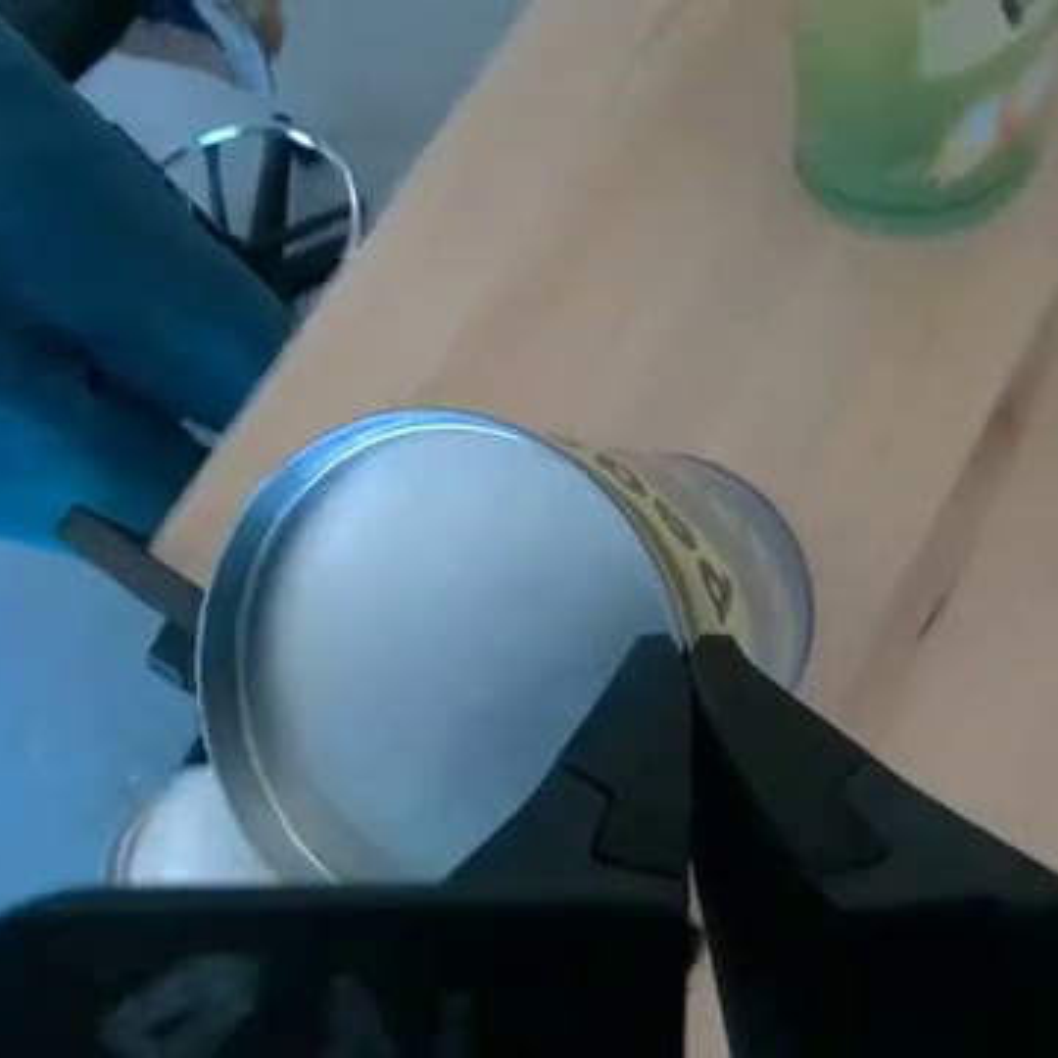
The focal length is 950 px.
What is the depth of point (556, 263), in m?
0.284
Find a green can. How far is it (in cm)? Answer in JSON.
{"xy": [924, 72], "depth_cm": 20.7}
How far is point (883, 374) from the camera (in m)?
0.246
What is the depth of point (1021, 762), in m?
0.341
